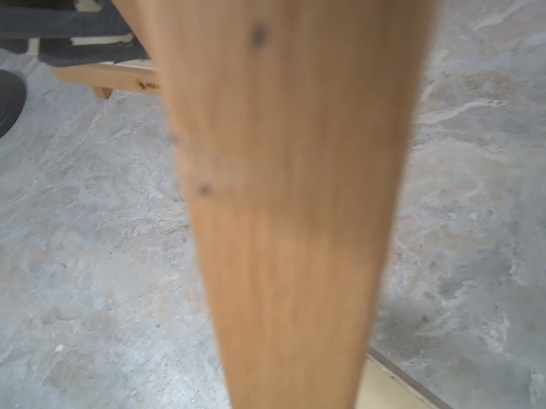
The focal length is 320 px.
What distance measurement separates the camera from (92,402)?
12.43 inches

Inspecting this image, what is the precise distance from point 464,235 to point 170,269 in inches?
10.98

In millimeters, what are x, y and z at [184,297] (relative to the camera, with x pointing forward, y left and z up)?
(323, 87, -87)

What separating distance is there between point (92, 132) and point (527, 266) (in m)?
0.502

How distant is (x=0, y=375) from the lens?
0.361 meters

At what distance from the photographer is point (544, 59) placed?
284mm

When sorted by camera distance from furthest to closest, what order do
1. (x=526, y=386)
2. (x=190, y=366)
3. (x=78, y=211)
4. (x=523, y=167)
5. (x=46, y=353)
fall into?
(x=78, y=211), (x=46, y=353), (x=190, y=366), (x=523, y=167), (x=526, y=386)

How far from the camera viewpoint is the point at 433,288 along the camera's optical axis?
0.821 feet

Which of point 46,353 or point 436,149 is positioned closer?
point 436,149

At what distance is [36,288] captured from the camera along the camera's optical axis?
389 millimetres

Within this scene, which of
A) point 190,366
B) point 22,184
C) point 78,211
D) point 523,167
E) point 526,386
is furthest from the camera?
point 22,184

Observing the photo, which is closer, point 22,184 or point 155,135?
point 155,135

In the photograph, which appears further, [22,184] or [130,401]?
[22,184]

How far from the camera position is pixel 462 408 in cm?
21.7

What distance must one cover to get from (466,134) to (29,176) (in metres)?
0.532

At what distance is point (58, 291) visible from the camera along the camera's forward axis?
1.235 feet

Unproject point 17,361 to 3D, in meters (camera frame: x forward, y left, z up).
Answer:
(0.361, 0.275, -0.160)

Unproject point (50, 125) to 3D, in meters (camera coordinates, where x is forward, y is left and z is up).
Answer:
(0.485, 0.311, 0.102)

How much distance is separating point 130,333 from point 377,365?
24.1 centimetres

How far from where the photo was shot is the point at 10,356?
36.6 centimetres

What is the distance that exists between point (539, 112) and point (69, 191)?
1.685 feet

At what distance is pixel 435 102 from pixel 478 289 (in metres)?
0.167

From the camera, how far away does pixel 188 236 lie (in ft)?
1.131
